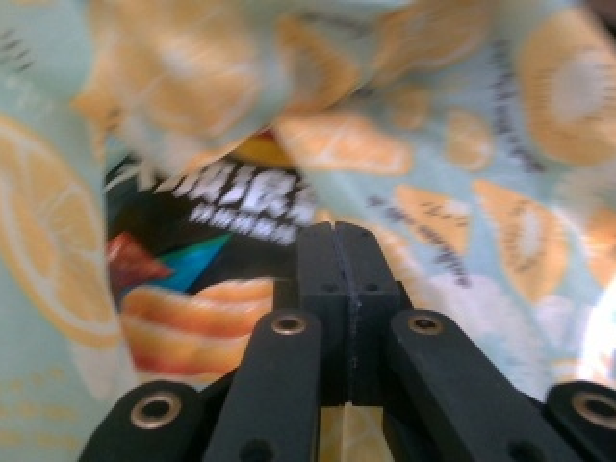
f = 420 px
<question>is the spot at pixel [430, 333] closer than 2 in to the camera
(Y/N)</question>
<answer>N.</answer>
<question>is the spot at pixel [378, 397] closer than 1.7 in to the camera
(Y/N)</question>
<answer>N.</answer>
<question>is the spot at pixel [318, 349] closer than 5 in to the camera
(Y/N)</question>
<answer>Y.</answer>
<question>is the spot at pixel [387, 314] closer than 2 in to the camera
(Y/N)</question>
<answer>N.</answer>
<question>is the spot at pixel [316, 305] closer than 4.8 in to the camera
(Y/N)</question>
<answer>Y.</answer>
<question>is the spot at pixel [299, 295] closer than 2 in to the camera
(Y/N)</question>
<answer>N.</answer>
